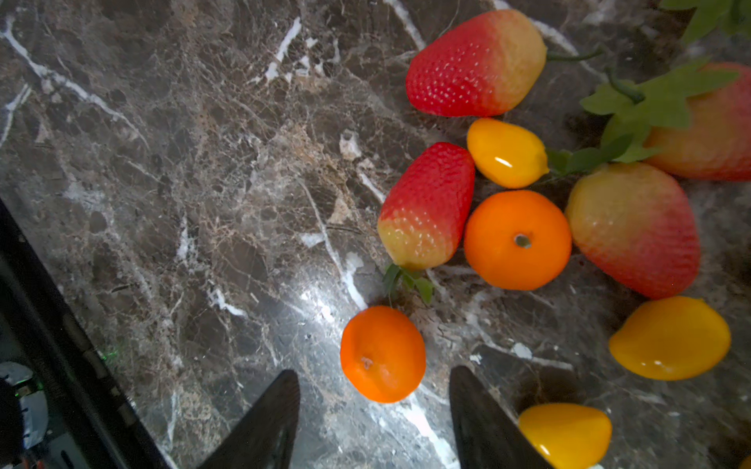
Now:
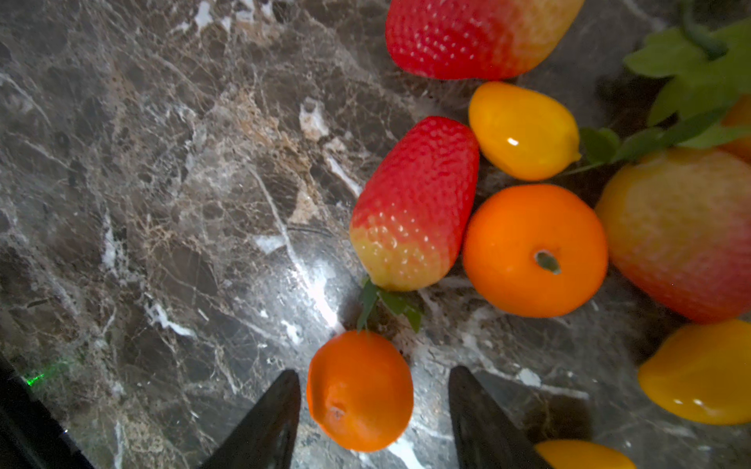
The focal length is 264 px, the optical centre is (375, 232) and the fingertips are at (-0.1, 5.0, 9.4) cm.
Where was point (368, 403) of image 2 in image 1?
[391, 354]
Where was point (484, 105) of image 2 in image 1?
[478, 134]
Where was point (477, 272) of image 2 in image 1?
[473, 253]
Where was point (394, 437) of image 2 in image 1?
[411, 388]
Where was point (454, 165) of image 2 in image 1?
[456, 176]
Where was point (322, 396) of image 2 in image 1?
[355, 350]
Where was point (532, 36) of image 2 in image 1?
[508, 88]
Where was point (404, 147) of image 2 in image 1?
[419, 163]
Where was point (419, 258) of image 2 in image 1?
[430, 241]
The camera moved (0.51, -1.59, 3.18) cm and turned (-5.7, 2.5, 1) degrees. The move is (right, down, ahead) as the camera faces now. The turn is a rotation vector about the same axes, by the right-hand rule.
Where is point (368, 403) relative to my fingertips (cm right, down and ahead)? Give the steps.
Match in image 1: (391, 354)
Lens distortion: small
Without the rotation = (391, 354) rotated by (5.7, -2.5, -1) degrees = (381, 323)
Shift in y = 323 - 403 = -80 px
Pixels from centre = 323 - 232 = 91 px
Depth = (focal length * move down - pixels from centre * move ahead) / shift = (264 * (-1.59) - 91 * 3.18) / (-80) = (-419.76 - 289.38) / (-80) = -709.14 / (-80) = 8.9 cm
Right of the camera ≈ -0.2 cm
Down from the camera ≈ 5.4 cm
From the fingertips = (right, down, depth) - fingertips = (-0.2, 5.4, 8.9) - (-0.1, 5.0, 9.4) = (-0.1, 0.4, -0.5) cm
Between the fingers? yes
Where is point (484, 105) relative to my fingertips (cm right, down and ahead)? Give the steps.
Match in image 1: (478, 134)
Lens distortion: small
Without the rotation = (478, 134) rotated by (5.7, -2.5, -1) degrees = (467, 103)
Shift in x = 467 - 484 = -17 px
Pixels from centre = 467 - 375 = 92 px
Depth = (focal length * move right - pixels from centre * move ahead) / shift = (264 * 0.51 - 92 * 3.18) / (-17) = (134.64 - 292.56) / (-17) = -157.92 / (-17) = 9.3 cm
Right of the camera ≈ 3.9 cm
Down from the camera ≈ -4.2 cm
From the fingertips = (right, down, depth) - fingertips = (3.9, -4.2, 9.3) - (-0.1, 5.0, 9.4) = (4.0, -9.2, -0.1) cm
Between the fingers? no
